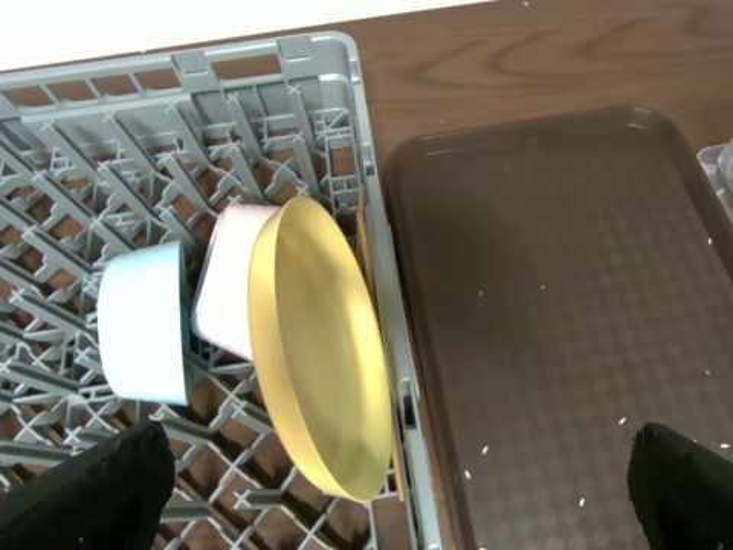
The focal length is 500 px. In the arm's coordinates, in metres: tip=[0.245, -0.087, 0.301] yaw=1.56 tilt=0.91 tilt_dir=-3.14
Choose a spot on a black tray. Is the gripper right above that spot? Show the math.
Black tray: pixel (579, 300)
Spot straight below the gripper: (396, 497)
Error right in the image ≈ 0.158 m
Error up in the image ≈ 0.160 m
Image right, in the arm's axes = (cos(yaw), sin(yaw)) = (cos(1.56), sin(1.56)) = (0.011, 1.000)
Image up, in the arm's axes = (-sin(yaw), cos(yaw)) = (-1.000, 0.011)
Move = error right × image right + error up × image up = 0.158 × (0.011, 1.000) + 0.160 × (-1.000, 0.011) = (-0.158, 0.160) m
Target = tip + move = (0.245, -0.087) + (-0.158, 0.160) = (0.087, 0.073) m
Distance to move = √((-0.158)² + 0.160²) = 0.225 m
Lined up (within 0.02 m)? 0.225 ≥ 0.02, so no
